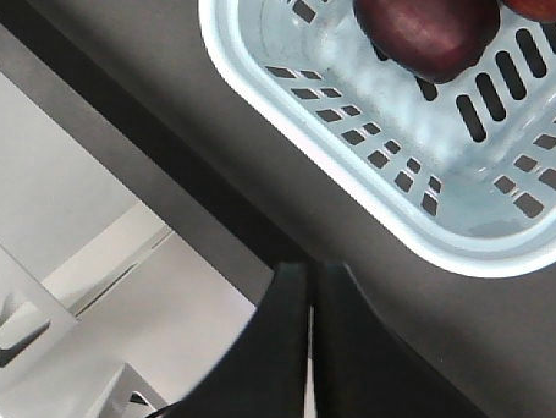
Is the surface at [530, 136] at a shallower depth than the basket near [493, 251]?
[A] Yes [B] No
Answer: [B]
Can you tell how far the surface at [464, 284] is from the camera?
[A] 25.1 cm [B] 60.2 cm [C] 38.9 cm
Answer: [C]
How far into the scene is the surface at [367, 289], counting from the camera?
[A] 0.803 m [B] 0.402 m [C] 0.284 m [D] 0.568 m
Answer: [B]
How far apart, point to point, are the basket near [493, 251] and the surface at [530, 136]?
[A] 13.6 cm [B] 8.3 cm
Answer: [A]
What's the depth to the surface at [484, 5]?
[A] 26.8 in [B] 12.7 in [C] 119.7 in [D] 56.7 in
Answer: [B]
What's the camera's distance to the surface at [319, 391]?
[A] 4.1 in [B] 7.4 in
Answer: [A]
